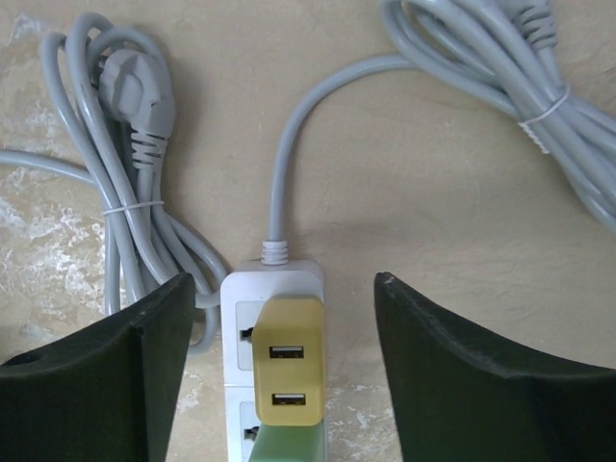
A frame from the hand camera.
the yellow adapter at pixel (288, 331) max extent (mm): 49
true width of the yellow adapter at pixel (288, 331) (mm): 26
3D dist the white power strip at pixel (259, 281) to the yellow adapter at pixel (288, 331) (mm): 48
